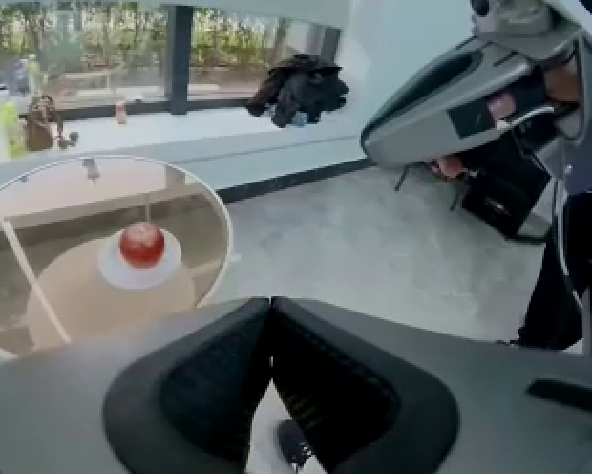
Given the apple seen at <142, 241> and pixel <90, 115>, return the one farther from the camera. That would be pixel <90, 115>.
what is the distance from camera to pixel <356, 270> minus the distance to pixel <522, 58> 125.5 cm farther.
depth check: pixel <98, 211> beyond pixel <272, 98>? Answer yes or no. No.
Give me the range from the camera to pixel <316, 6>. Pixel <316, 6> sits about 123.8 cm away.
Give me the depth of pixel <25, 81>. Somewhere near 83.1 cm.
